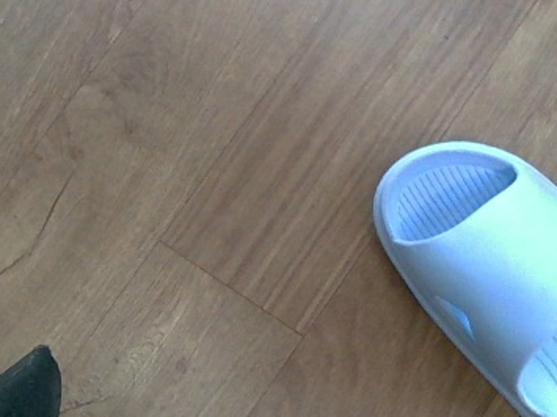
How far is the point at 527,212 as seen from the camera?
31.6 centimetres

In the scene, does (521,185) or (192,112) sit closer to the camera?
(521,185)

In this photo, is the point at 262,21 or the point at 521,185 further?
the point at 262,21

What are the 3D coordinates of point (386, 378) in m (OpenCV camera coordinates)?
(0.062, 0.098, 0.361)

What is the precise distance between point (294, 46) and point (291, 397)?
22.0 centimetres

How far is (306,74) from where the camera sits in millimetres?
405

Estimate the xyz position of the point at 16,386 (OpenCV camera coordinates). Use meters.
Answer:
(-0.036, 0.025, 0.083)

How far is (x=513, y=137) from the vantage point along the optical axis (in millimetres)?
385

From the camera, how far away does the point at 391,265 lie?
37.4 centimetres

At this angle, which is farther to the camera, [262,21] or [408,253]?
[262,21]

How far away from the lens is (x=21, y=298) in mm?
382

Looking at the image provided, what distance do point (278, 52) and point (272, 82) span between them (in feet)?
0.07

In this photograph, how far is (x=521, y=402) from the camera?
0.31 meters

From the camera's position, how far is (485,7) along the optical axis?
1.328 ft

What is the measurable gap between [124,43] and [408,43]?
0.18 m

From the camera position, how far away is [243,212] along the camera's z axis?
389mm

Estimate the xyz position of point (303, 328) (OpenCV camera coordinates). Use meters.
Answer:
(0.015, 0.071, 0.370)

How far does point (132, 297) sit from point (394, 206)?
167 mm

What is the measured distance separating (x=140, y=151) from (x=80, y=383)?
5.89 inches

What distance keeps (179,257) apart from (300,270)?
2.96 inches

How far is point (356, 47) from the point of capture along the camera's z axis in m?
0.41
